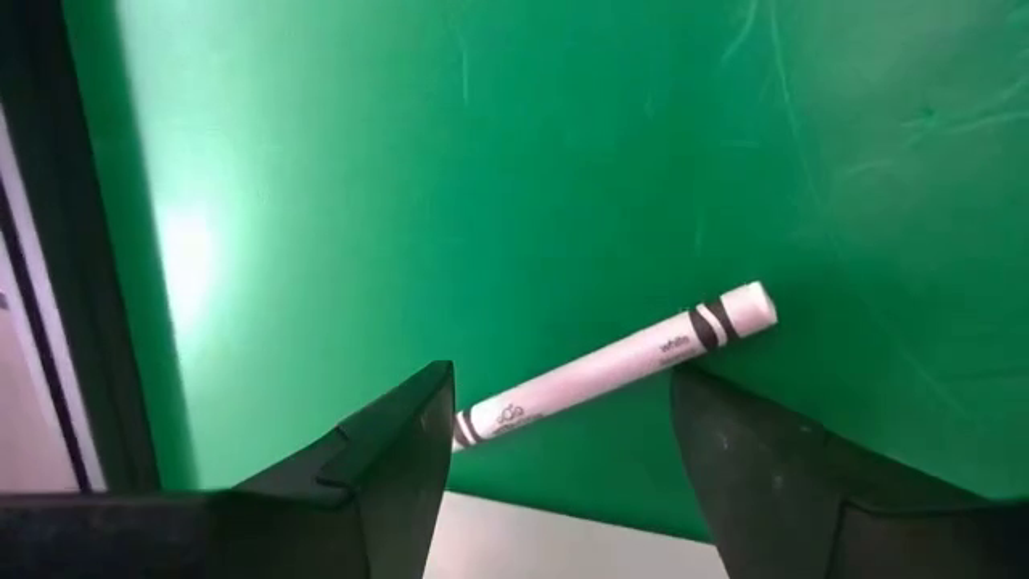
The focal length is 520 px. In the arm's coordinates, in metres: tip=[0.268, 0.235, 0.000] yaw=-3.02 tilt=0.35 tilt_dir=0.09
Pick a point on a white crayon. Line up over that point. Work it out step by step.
White crayon: pixel (619, 369)
Going straight down, the gripper lands at: (570, 379)
Offset right in the image ~ 0.010 m
Offset up in the image ~ 0.005 m
Image right, in the arm's axes = (cos(yaw), sin(yaw)) = (cos(-3.02), sin(-3.02)) = (-0.993, -0.121)
Image up, in the arm's axes = (-sin(yaw), cos(yaw)) = (0.121, -0.993)
Move = offset right * image right + offset up * image up = 0.010 * (-0.993, -0.121) + 0.005 * (0.121, -0.993) = (-0.009, -0.006) m
New position = tip + move = (0.268, 0.235) + (-0.009, -0.006) = (0.259, 0.229) m
Length of the move = sqrt((-0.009)**2 + (-0.006)**2) = 0.011 m
Lined up before the move (within 0.02 m)? 0.011 < 0.02, so yes
